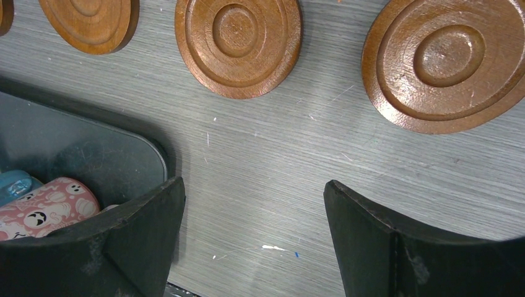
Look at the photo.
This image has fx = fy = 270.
the pink mug left/right from fingers ... left 25 cm
tool tip to the pink mug along axis ... 8 cm
